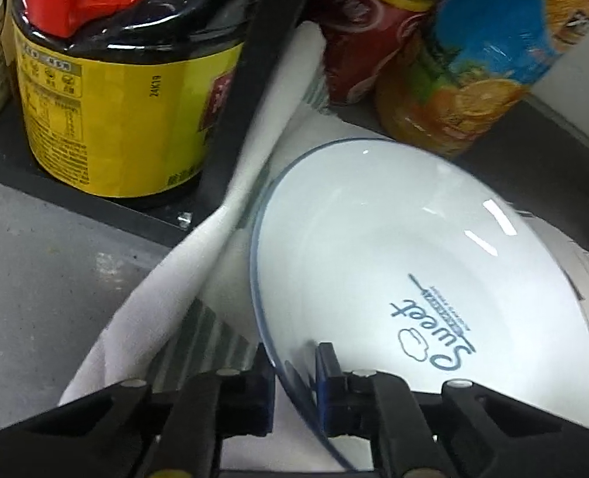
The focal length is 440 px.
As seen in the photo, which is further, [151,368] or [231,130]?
[151,368]

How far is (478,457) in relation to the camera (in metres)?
0.068

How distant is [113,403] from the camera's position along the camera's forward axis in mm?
82

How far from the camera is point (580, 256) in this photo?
297 mm

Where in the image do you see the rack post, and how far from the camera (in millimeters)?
(256, 53), 99 millimeters

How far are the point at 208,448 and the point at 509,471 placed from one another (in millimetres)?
51

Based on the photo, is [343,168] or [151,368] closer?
[151,368]

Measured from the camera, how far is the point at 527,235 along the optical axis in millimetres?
218

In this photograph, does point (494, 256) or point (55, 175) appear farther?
point (494, 256)

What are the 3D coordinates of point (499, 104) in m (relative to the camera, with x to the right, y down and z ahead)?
(0.121, -0.080, 0.229)

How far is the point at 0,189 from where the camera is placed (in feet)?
0.578

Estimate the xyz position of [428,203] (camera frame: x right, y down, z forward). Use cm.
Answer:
(7.0, -1.9, 22.1)

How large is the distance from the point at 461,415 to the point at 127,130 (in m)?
0.128

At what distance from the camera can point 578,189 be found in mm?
325

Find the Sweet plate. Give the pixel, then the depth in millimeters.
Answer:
(420, 281), 208 millimeters

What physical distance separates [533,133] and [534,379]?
8.26 inches

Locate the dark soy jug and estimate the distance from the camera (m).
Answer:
[127,35], 0.109 m

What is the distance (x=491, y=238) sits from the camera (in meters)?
0.221

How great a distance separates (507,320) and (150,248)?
0.184 metres

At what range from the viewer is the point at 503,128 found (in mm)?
305
